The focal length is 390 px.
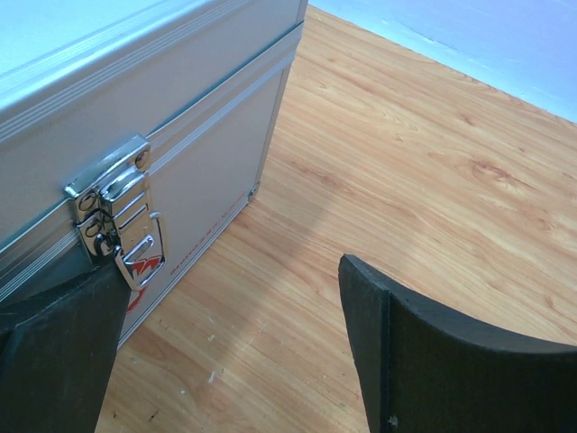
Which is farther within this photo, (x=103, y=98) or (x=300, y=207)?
(x=300, y=207)

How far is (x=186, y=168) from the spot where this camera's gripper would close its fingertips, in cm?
4.4

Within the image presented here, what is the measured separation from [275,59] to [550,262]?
0.26 metres

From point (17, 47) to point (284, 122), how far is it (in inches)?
10.51

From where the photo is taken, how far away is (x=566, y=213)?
1.146ft

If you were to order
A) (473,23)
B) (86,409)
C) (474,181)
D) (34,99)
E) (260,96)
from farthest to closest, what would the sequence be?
(473,23)
(474,181)
(260,96)
(86,409)
(34,99)

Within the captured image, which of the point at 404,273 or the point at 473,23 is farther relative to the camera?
the point at 473,23

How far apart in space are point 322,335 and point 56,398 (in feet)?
0.54

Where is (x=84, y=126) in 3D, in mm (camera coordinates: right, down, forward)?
(-52, -23, 93)

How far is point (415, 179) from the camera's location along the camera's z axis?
332 millimetres

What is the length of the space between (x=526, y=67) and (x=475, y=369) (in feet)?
1.62

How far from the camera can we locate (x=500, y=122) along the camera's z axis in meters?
0.41

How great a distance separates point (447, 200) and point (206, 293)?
0.689 ft

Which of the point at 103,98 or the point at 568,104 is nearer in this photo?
the point at 103,98

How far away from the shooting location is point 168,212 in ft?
0.53

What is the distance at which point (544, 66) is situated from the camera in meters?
0.45

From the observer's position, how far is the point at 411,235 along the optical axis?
294 mm

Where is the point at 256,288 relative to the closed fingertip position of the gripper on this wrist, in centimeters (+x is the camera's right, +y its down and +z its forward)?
(0.1, 2.5, 9.0)

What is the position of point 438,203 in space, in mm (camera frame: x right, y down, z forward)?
(118, -11, 321)

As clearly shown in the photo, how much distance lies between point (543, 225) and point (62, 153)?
35.8 cm

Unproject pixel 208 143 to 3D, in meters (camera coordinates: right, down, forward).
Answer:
(-0.034, -0.031, 0.162)

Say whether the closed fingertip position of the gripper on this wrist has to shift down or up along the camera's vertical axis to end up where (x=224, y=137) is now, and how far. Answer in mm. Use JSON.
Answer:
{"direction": "up", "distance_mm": 54}

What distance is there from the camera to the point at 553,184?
37.0 centimetres

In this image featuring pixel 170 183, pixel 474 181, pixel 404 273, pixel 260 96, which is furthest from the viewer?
pixel 474 181

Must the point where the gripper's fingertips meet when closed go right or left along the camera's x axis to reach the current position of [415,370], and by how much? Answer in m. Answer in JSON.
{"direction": "right", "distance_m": 0.048}

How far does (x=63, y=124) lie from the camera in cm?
8.7

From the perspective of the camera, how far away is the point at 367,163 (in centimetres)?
33.1
